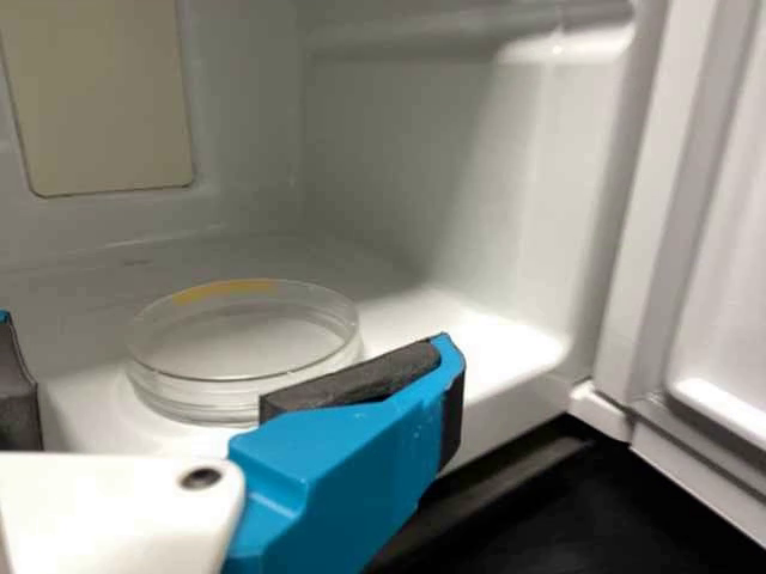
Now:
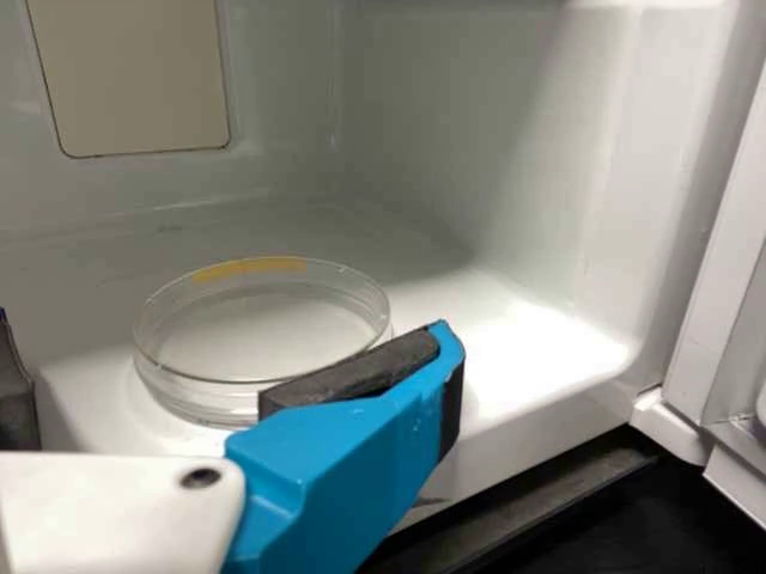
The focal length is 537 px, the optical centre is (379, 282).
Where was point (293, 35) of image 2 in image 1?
[254, 83]
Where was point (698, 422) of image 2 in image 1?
[623, 403]
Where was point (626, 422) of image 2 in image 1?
[565, 411]
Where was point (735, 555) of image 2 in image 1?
[666, 523]
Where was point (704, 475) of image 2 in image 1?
[631, 448]
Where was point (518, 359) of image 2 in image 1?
[471, 358]
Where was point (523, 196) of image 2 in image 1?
[467, 221]
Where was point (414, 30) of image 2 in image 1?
[366, 80]
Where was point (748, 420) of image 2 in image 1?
[660, 394]
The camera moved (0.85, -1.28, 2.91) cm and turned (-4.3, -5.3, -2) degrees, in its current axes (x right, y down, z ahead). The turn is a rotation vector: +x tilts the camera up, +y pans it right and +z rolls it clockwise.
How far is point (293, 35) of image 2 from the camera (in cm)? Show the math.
In image 1: (254, 83)
Lens distortion: small
Corrected for the turn = (254, 83) rotated by (4.3, 5.3, 2) degrees = (310, 36)
Shift in x = 310 - 293 = 17 px
Pixels from centre = 310 - 379 = -69 px
Depth = (focal length * move right - pixels from centre * move ahead) / shift = (537 * 0.85 - (-69) * 2.91) / 17 = (456.45 - (-200.79)) / 17 = 657.24 / 17 = 38.7 cm
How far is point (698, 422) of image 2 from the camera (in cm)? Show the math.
In image 1: (623, 403)
Lens distortion: small
Corrected for the turn = (623, 403) rotated by (4.3, 5.3, 2) degrees = (678, 376)
Shift in y = 376 - 422 = -46 px
Pixels from centre = 376 - 282 = 94 px
Depth = (focal length * move down - pixels from centre * move ahead) / shift = (537 * (-1.28) - 94 * 2.91) / (-46) = (-687.36 - 273.54) / (-46) = -960.9 / (-46) = 20.9 cm
